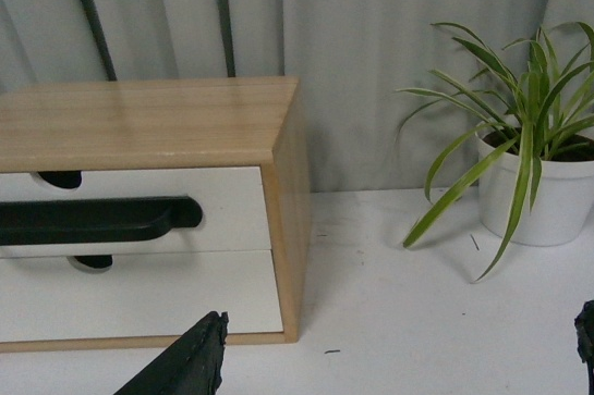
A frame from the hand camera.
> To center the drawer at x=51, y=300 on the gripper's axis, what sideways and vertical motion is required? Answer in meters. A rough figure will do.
0.28 m left, 0.20 m down
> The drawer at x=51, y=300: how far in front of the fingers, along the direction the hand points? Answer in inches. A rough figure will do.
9 in
